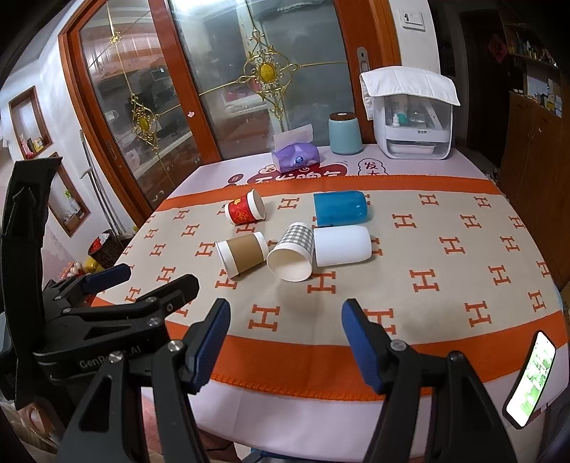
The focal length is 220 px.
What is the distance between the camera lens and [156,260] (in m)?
0.49

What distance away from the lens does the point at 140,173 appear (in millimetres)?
1144

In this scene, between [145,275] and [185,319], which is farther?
[145,275]

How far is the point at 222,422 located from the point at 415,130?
791 millimetres

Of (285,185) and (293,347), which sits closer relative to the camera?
(293,347)

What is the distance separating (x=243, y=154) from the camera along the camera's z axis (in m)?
0.89

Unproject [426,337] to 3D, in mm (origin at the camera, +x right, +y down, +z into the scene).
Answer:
(196, 128, 237)

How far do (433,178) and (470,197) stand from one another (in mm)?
124

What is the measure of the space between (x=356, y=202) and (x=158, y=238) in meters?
0.54

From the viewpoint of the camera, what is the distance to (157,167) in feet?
3.88

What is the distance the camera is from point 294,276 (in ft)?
1.17

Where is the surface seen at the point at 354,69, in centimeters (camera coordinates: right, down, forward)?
(23.8, -61.3, 54.6)

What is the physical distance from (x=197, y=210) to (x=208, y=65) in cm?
60.3

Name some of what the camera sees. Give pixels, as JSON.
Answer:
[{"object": "phone", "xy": [530, 383]}]

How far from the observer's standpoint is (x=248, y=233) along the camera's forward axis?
18.92 inches

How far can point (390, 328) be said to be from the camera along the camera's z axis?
0.26m

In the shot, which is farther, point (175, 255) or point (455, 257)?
point (175, 255)

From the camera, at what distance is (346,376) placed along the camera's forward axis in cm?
23.4
